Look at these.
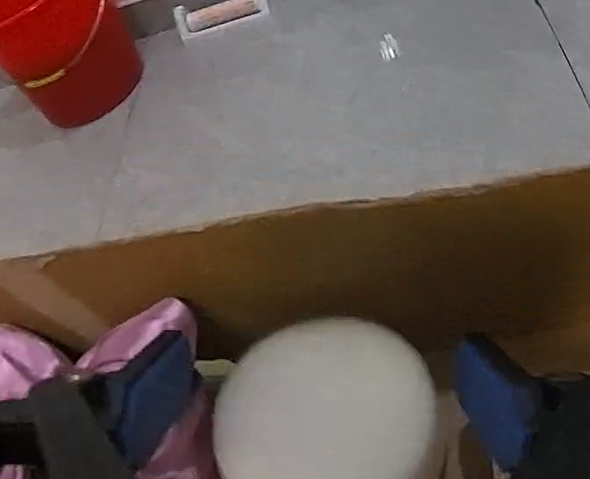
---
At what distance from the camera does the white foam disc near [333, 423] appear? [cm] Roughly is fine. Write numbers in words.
Sixteen centimetres

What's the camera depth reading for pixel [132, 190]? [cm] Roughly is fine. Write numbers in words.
One hundred twelve centimetres

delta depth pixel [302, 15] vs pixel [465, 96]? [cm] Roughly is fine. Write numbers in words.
Twenty-eight centimetres

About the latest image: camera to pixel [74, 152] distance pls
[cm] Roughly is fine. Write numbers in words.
One hundred twenty-five centimetres

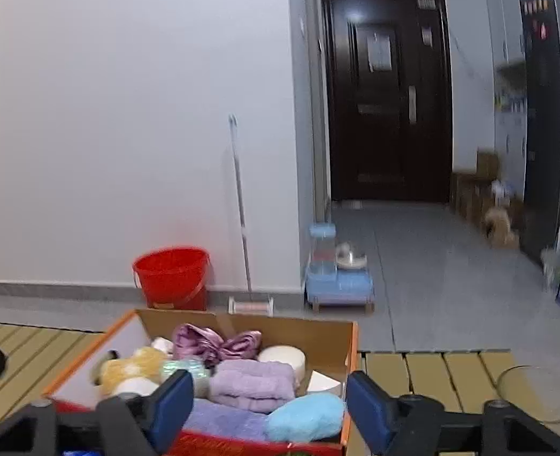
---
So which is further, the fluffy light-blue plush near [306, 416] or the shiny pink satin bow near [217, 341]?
The shiny pink satin bow

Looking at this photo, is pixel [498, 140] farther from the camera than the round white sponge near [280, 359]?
Yep

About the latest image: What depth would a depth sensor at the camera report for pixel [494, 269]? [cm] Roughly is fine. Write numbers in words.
Two hundred thirteen centimetres

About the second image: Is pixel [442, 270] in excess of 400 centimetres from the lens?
Nope

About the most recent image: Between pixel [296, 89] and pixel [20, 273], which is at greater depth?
Pixel [20, 273]

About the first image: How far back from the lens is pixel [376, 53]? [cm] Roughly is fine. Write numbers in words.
One hundred twelve centimetres

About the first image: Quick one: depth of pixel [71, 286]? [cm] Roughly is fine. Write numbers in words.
Nineteen centimetres

